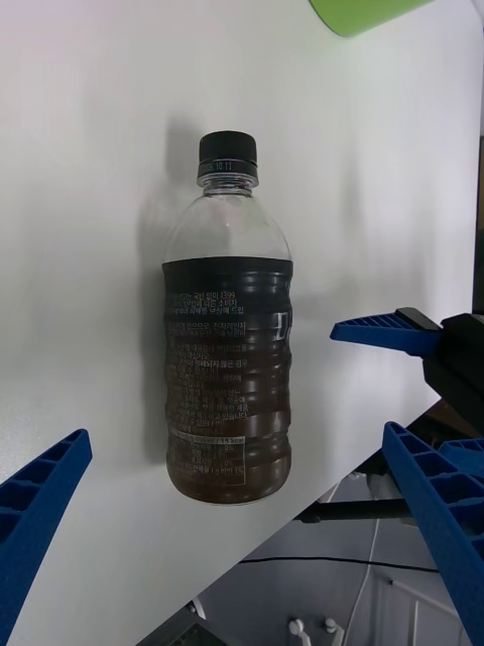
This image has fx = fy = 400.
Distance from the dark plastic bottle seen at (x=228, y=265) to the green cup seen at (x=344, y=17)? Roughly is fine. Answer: 267 millimeters
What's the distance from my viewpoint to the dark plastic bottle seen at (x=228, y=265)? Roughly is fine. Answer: 179 millimeters
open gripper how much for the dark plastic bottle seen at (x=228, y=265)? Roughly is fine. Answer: 64 millimeters
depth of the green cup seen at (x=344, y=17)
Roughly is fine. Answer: 310 millimeters
